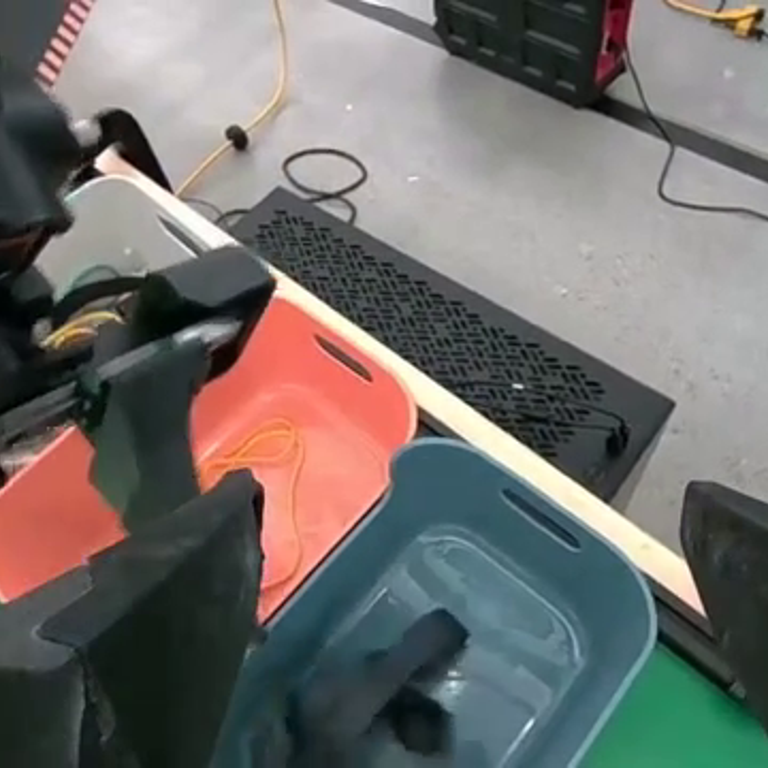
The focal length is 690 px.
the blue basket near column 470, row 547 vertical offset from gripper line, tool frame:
0.161 m down
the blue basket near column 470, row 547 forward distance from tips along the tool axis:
0.230 m
